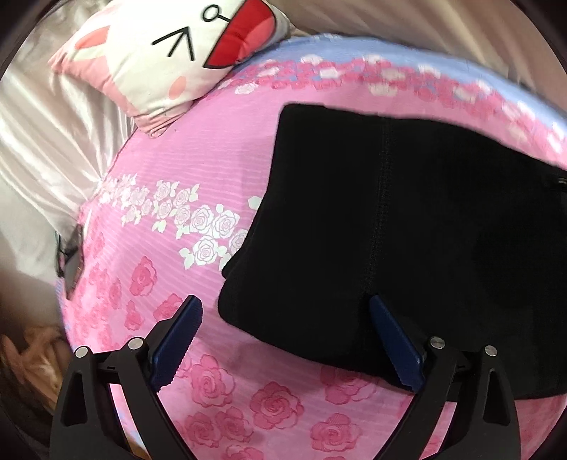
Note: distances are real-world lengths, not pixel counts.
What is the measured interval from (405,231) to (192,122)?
0.32m

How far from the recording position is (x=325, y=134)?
15.2 cm

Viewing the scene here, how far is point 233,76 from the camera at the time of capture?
325mm

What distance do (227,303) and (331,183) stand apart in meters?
0.11

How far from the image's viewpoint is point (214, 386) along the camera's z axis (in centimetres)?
12.3

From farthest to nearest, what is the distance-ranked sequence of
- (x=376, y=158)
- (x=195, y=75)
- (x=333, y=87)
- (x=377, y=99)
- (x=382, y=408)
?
1. (x=195, y=75)
2. (x=333, y=87)
3. (x=377, y=99)
4. (x=376, y=158)
5. (x=382, y=408)

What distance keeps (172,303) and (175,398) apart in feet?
0.27

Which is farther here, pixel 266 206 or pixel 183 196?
pixel 183 196

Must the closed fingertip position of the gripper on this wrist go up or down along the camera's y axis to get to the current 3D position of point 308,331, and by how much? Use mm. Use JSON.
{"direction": "down", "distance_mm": 20}

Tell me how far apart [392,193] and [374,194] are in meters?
0.01

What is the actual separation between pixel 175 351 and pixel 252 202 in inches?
5.14

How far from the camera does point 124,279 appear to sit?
0.618 feet

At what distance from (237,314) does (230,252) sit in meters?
0.05

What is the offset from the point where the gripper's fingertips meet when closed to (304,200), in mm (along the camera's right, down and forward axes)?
(14, -59, 14)

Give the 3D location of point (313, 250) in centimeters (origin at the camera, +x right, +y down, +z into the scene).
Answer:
(1.8, 0.9, 13.3)

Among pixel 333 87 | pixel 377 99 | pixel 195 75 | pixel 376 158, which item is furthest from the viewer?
pixel 195 75

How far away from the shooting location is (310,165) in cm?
14.9

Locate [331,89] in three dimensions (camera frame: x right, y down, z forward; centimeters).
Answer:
(5.9, -18.5, 22.5)

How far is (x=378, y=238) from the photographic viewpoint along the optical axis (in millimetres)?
125

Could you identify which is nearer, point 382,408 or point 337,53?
point 382,408

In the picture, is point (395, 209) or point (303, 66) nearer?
point (395, 209)

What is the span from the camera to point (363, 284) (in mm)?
119

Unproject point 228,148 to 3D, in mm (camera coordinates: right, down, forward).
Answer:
(-62, -97, 222)

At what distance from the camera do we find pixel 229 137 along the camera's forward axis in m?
0.23

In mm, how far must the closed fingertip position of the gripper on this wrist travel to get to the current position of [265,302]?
13

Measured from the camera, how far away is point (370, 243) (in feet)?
0.41

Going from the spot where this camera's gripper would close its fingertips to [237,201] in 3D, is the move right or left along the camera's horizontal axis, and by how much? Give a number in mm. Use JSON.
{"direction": "left", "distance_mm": 40}
